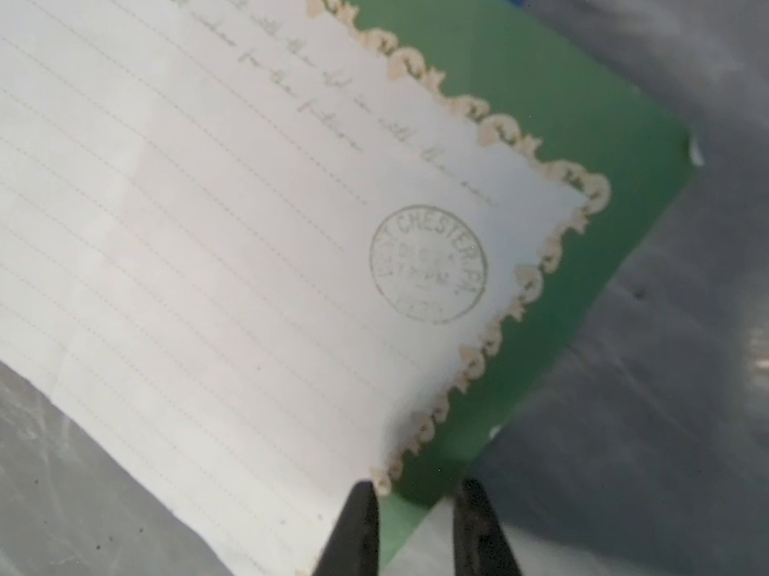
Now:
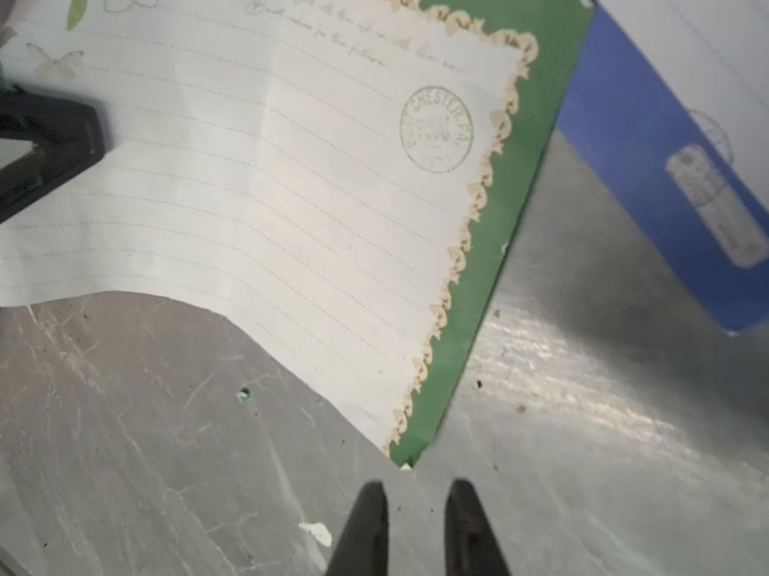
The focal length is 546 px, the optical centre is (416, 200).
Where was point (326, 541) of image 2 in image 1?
out of view
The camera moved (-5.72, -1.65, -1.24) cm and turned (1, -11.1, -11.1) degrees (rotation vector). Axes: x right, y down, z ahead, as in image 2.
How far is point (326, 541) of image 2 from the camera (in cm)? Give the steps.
Match in image 1: out of view, so can't triangulate
Estimated depth ≈ 17.8 cm
